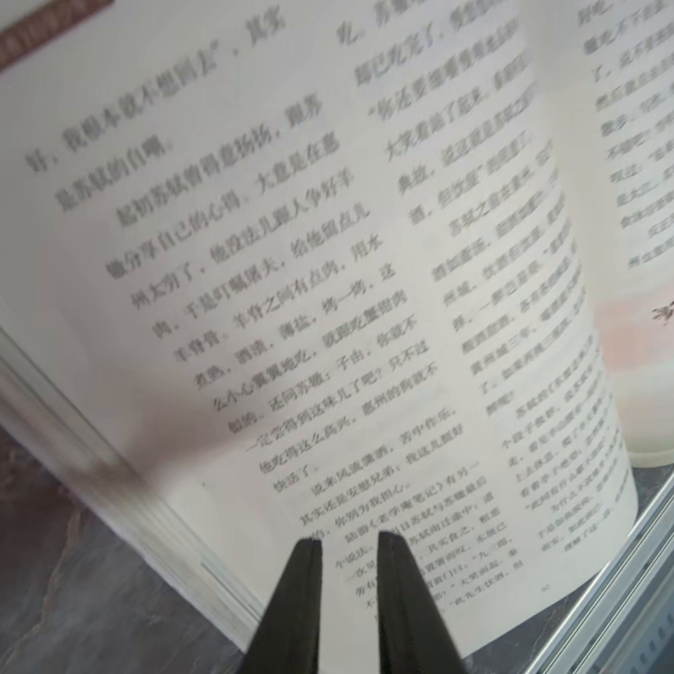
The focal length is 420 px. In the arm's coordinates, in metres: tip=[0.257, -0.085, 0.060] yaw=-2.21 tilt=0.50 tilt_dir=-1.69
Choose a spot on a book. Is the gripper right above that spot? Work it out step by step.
Book: at (336, 237)
Where the gripper would land: (295, 459)
Offset right in the image: about 0.009 m
Offset up in the image: about 0.065 m
Image right, in the arm's axes = (cos(yaw), sin(yaw)) = (cos(-2.21), sin(-2.21)) = (-0.597, -0.803)
Image up, in the arm's axes = (-sin(yaw), cos(yaw)) = (0.803, -0.597)
Move = offset right * image right + offset up * image up = 0.009 * (-0.597, -0.803) + 0.065 * (0.803, -0.597) = (0.047, -0.046) m
Target = tip + move = (0.257, -0.085) + (0.047, -0.046) = (0.304, -0.131) m
Length of the move = sqrt(0.047^2 + (-0.046)^2) = 0.066 m
Lined up (within 0.02 m)? 0.066 >= 0.02, so no
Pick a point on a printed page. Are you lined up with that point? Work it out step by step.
Printed page: at (663, 30)
Where the gripper would land: (295, 459)
Offset right in the image: about 0.116 m
Offset up in the image: about 0.122 m
Image right, in the arm's axes = (cos(yaw), sin(yaw)) = (cos(-2.21), sin(-2.21)) = (-0.597, -0.803)
Image up, in the arm's axes = (-sin(yaw), cos(yaw)) = (0.803, -0.597)
Move = offset right * image right + offset up * image up = 0.116 * (-0.597, -0.803) + 0.122 * (0.803, -0.597) = (0.029, -0.166) m
Target = tip + move = (0.257, -0.085) + (0.029, -0.166) = (0.286, -0.251) m
Length of the move = sqrt(0.029^2 + (-0.166)^2) = 0.169 m
Lined up (within 0.02 m)? 0.169 >= 0.02, so no
